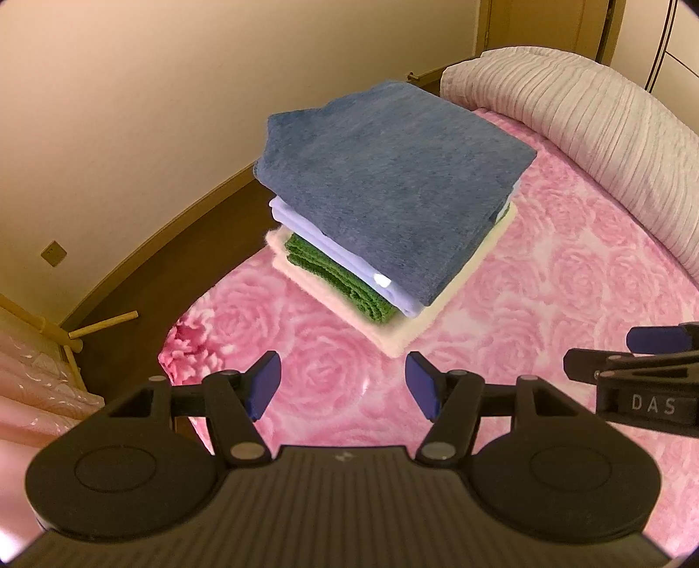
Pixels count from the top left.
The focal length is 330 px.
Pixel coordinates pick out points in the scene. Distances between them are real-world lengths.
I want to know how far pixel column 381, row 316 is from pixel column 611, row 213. roughly 51.8 centimetres
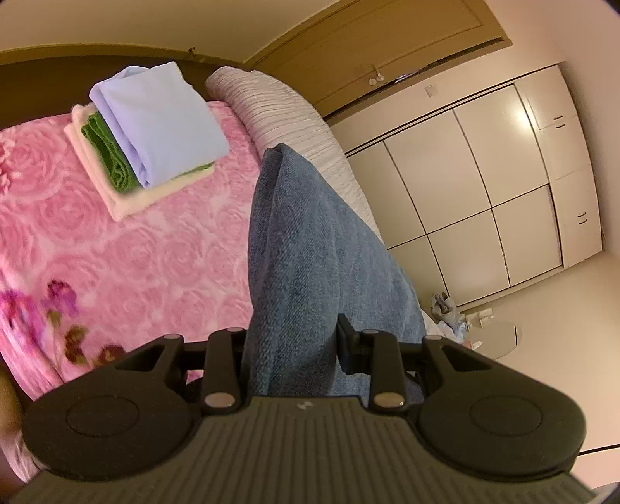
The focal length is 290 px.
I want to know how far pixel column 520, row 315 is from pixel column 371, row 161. roughly 187.7 centimetres
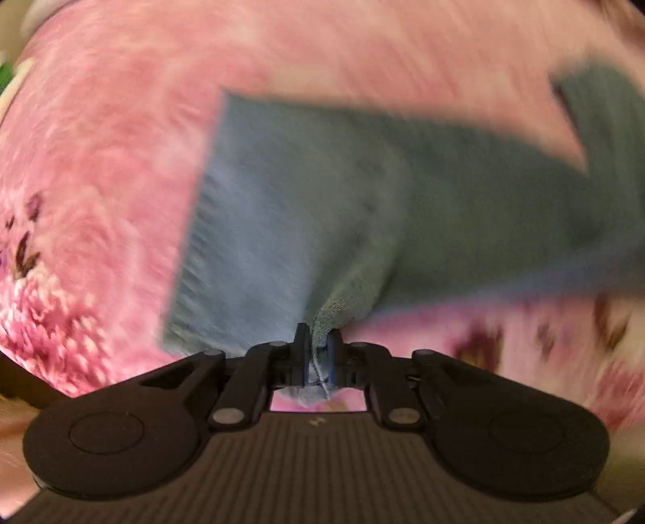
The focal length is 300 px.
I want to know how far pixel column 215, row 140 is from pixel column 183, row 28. roughly 22.5 centimetres
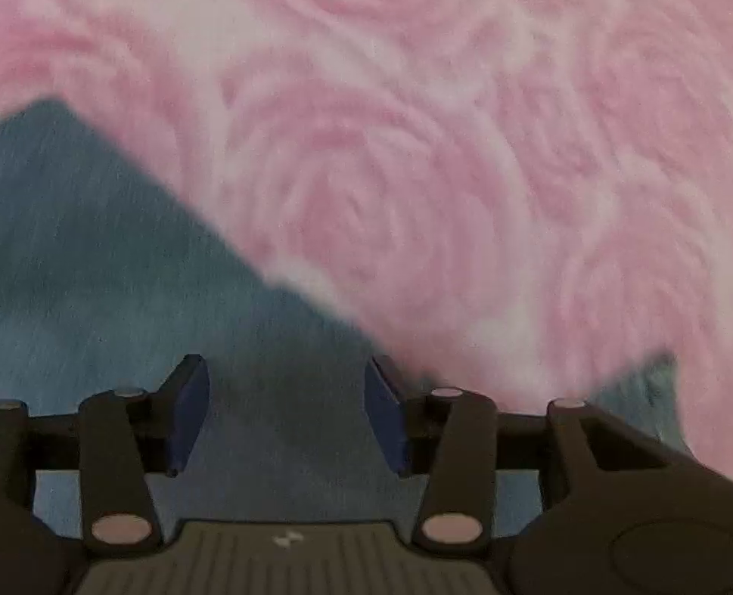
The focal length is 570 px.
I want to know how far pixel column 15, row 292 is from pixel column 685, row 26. roughly 36.5 centimetres
